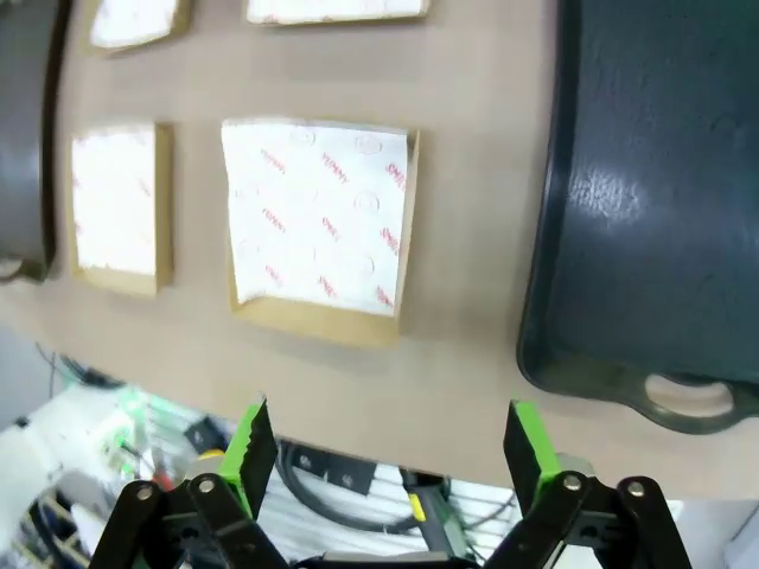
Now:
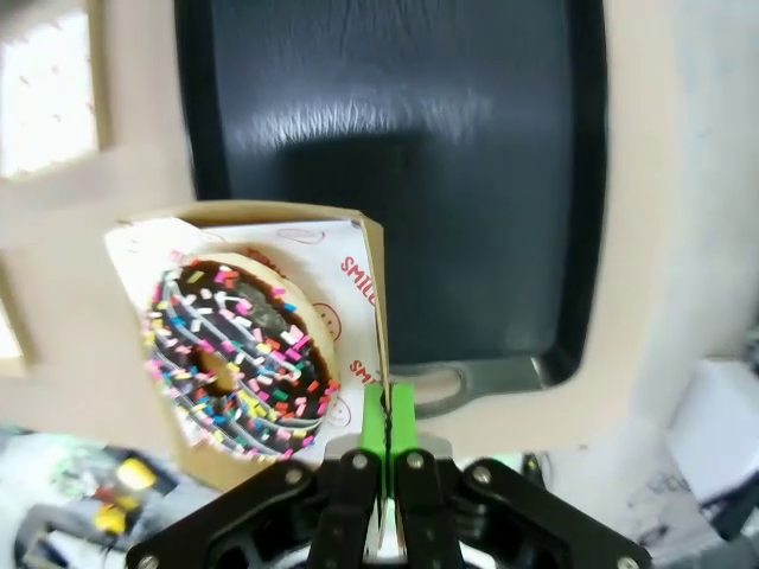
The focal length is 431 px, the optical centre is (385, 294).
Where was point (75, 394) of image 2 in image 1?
[212, 339]
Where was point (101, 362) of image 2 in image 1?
[281, 300]
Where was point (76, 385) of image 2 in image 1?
[220, 327]
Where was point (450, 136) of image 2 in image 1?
out of view
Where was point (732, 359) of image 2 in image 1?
out of view
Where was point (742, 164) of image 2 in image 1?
out of view
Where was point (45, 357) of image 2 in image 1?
[187, 279]
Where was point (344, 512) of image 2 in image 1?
on the gripper
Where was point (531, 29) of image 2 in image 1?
out of view
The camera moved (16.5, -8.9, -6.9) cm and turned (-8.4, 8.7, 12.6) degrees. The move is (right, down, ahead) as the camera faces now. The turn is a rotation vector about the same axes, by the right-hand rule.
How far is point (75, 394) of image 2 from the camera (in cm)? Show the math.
In image 1: (212, 339)
Lens distortion: too large to triangulate
Depth: about 39.8 cm
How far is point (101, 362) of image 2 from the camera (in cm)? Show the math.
In image 1: (281, 300)
Lens distortion: too large to triangulate
Depth: about 37.4 cm
